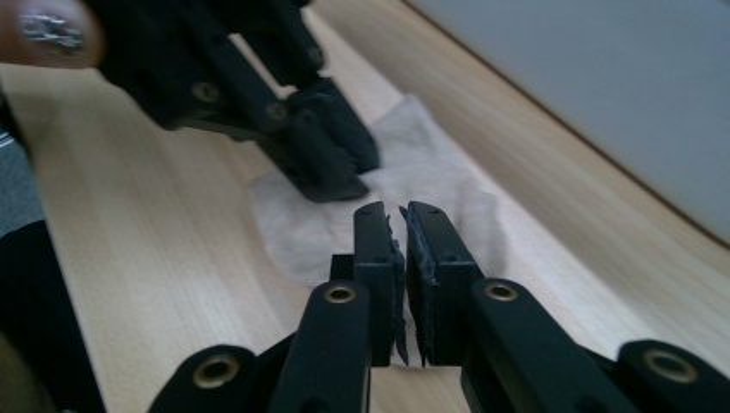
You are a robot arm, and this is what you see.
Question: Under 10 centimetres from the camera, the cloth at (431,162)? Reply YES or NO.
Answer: NO

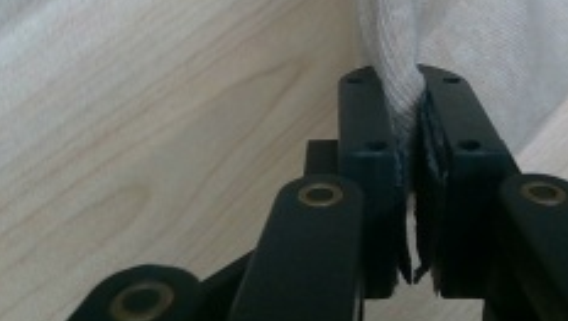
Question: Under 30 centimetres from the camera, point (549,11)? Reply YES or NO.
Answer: YES

